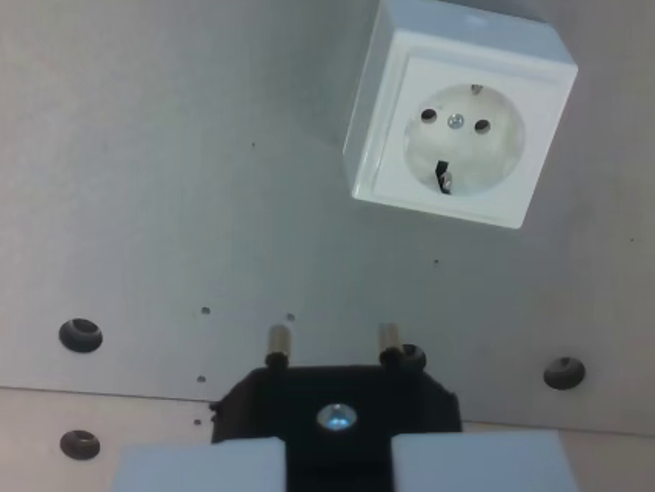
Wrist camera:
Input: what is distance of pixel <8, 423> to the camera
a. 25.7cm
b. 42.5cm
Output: b
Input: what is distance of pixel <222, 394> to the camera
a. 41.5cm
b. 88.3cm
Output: a
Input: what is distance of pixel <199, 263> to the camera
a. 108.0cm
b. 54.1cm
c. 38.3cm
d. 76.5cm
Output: c
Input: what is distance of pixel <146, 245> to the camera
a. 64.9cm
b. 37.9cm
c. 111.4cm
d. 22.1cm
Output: b
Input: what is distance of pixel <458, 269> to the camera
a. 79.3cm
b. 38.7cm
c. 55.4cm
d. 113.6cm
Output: b
